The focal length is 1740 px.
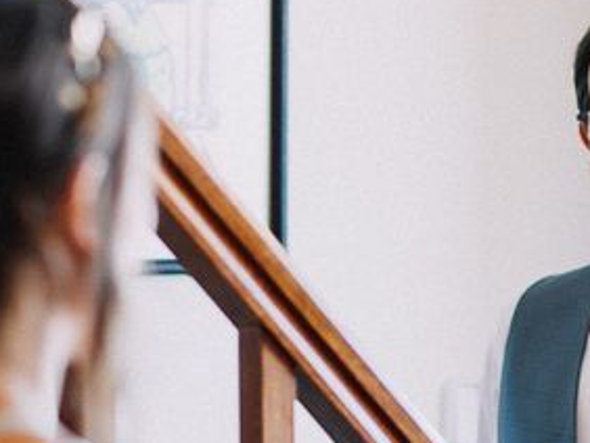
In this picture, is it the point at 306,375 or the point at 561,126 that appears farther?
the point at 561,126

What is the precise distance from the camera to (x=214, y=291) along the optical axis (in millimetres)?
1265

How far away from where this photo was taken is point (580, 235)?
316 cm

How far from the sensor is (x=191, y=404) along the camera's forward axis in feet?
9.00

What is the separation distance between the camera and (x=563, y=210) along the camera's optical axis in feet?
10.3

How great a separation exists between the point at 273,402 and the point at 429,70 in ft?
6.05

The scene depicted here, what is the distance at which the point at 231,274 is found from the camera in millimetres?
1240

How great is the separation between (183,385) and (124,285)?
1.91m

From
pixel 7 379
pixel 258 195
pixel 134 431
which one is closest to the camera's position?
pixel 7 379

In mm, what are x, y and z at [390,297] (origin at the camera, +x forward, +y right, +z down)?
(2991, 164, 132)

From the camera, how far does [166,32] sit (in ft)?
9.20

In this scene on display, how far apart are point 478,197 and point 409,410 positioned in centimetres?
179

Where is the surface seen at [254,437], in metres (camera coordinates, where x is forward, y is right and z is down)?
(1.27, -0.03, 0.16)

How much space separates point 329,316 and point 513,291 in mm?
1858

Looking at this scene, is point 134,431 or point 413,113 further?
point 413,113

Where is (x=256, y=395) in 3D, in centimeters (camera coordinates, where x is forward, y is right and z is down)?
(126, -3, 13)

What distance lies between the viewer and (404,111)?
9.90 feet

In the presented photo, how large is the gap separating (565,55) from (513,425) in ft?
3.32

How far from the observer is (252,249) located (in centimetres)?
126

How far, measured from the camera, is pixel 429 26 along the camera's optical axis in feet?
10.0

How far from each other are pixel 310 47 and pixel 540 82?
0.46m

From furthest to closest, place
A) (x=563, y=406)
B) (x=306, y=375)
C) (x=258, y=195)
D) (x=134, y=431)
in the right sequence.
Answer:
(x=258, y=195)
(x=563, y=406)
(x=306, y=375)
(x=134, y=431)
